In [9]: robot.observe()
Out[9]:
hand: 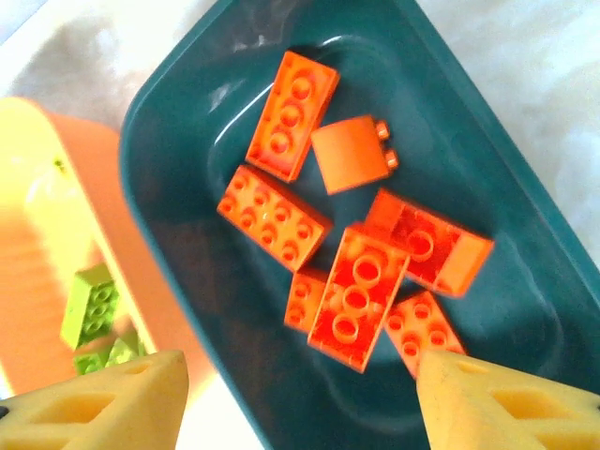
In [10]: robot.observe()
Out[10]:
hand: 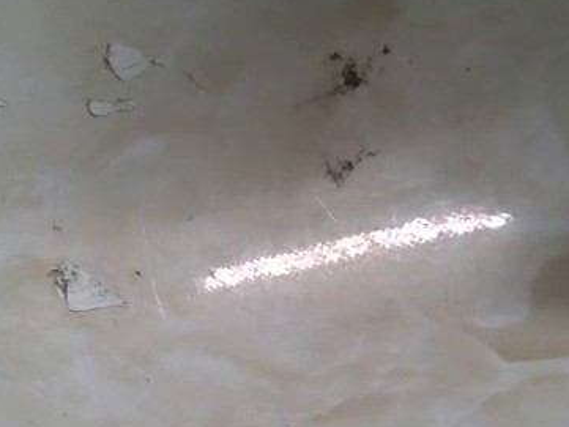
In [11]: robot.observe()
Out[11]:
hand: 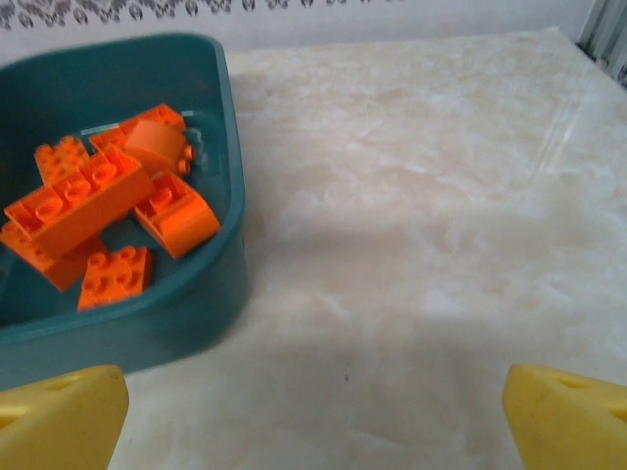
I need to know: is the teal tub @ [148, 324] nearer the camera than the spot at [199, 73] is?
Yep.
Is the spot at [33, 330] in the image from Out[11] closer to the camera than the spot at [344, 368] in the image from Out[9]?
Yep.
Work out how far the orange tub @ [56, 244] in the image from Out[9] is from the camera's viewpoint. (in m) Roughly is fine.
0.32
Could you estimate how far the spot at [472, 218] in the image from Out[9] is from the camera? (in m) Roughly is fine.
0.19
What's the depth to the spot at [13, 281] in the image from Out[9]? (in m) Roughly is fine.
0.30
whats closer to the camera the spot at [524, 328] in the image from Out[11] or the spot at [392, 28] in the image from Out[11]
spot at [524, 328] in the image from Out[11]
